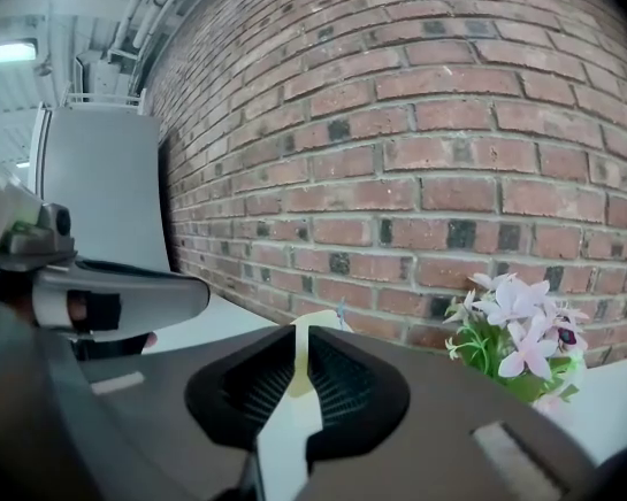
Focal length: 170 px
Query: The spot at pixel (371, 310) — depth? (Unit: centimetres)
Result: The spot at pixel (371, 310) sits 29.4 centimetres from the camera.
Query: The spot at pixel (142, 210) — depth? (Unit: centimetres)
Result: The spot at pixel (142, 210) sits 50.2 centimetres from the camera.
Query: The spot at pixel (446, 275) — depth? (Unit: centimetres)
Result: The spot at pixel (446, 275) sits 22.2 centimetres from the camera.
